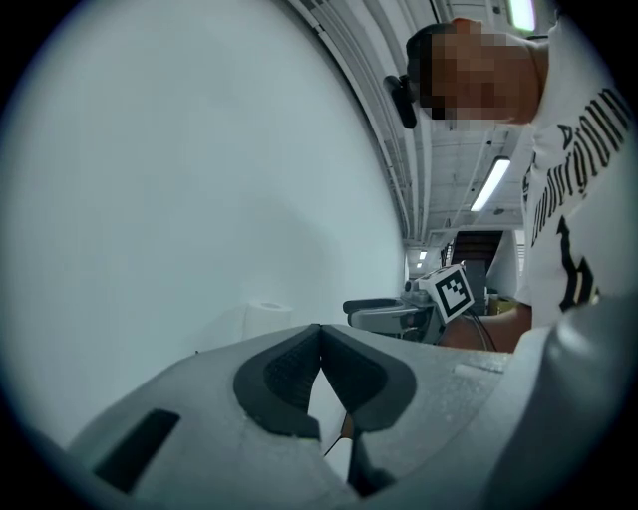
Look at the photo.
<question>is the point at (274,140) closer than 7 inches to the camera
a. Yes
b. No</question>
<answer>b.</answer>
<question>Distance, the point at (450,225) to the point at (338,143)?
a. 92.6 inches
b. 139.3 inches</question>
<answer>b.</answer>
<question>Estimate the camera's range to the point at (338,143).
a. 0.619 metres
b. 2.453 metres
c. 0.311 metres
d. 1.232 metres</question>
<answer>a.</answer>
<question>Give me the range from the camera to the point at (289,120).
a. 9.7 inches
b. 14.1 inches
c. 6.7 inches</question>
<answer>b.</answer>
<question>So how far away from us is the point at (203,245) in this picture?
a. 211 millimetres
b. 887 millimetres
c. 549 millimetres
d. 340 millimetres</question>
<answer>a.</answer>
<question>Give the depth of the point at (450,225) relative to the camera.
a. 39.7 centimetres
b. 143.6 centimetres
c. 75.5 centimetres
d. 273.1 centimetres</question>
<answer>d.</answer>
